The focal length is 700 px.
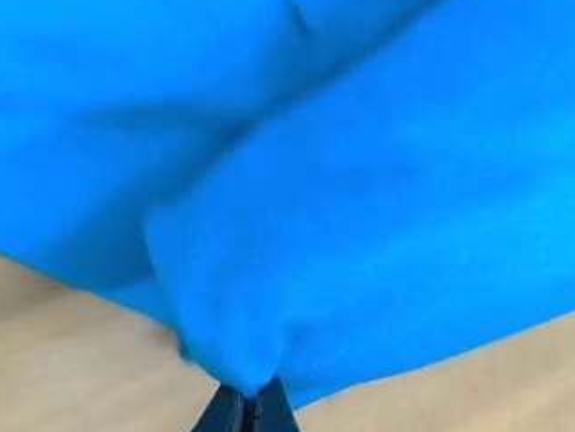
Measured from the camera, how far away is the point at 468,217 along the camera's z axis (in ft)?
0.561

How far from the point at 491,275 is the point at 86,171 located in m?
0.109

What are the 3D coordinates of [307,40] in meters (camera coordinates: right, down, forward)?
(0.005, -0.048, 0.201)

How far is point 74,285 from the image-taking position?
0.197 meters

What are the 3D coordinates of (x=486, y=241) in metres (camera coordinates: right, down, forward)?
(0.048, 0.006, 0.171)

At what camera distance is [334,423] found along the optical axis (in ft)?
0.822

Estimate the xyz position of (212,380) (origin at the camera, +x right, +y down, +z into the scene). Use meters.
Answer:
(-0.025, 0.055, 0.228)

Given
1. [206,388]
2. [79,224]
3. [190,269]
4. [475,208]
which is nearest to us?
[190,269]

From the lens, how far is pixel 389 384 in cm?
25.9

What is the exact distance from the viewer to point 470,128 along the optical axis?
0.174 metres

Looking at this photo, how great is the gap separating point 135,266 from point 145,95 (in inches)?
1.82

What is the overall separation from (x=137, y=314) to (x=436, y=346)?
9.5 cm

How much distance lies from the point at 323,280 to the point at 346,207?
1.8 centimetres

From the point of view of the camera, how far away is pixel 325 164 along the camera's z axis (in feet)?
0.536

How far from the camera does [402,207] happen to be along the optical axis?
166 mm

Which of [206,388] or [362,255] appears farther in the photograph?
[206,388]

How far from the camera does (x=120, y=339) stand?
213 millimetres

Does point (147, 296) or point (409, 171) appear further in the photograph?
point (147, 296)

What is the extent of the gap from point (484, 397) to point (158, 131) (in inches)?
6.77

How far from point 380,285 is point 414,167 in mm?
30

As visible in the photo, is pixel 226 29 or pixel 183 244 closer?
pixel 183 244

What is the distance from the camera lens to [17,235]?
19.0 centimetres

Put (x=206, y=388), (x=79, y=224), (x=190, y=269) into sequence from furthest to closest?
(x=206, y=388) > (x=79, y=224) > (x=190, y=269)
